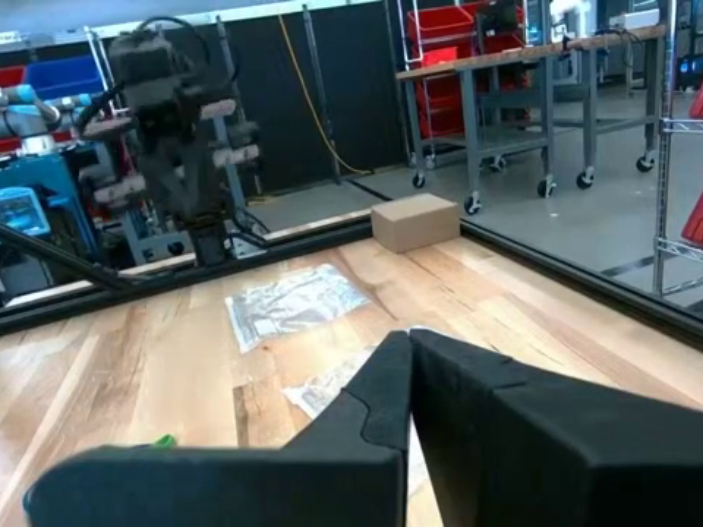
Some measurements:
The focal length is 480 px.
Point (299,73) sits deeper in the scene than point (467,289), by 398 centimeters.
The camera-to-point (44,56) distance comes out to 426 centimeters.
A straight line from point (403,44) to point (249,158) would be 443 centimeters long.
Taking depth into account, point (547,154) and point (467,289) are 325 centimeters apart.
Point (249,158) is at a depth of 51 centimeters.
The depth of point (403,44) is 445 centimeters.
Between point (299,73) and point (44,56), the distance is 225 centimeters.
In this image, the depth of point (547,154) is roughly 341 centimeters.
